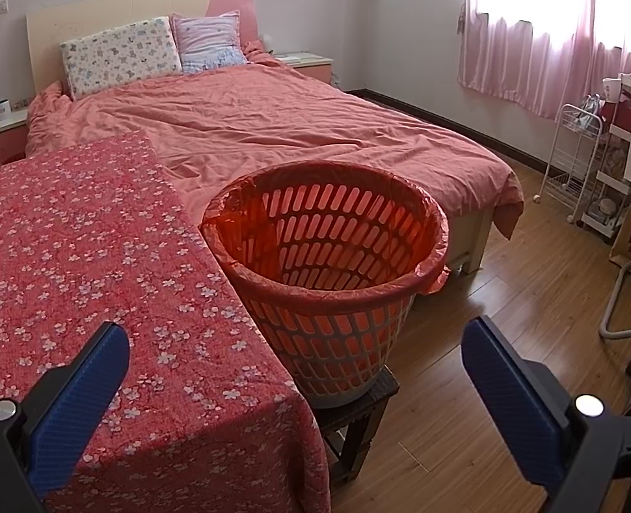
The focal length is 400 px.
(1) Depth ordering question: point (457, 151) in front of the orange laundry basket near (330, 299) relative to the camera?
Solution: no
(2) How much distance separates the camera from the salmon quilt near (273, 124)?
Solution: approx. 1.415 metres
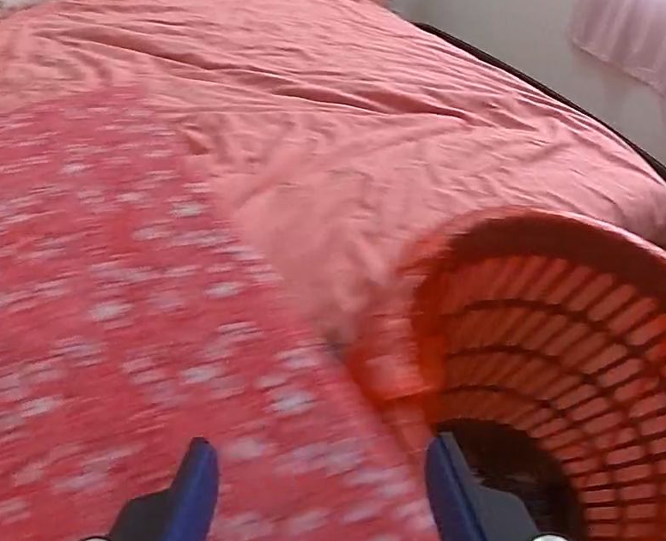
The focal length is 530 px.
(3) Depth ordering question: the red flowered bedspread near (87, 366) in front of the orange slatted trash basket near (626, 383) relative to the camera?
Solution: yes
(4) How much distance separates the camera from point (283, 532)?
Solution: approx. 0.158 metres
